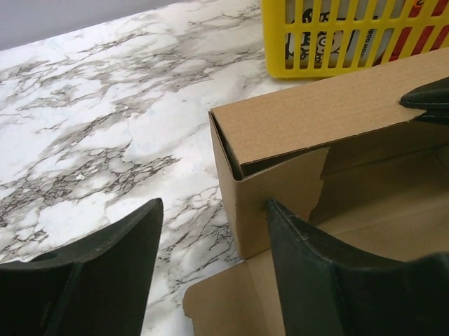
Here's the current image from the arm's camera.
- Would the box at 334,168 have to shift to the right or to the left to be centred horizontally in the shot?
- left
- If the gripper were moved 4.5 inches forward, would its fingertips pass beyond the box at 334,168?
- yes
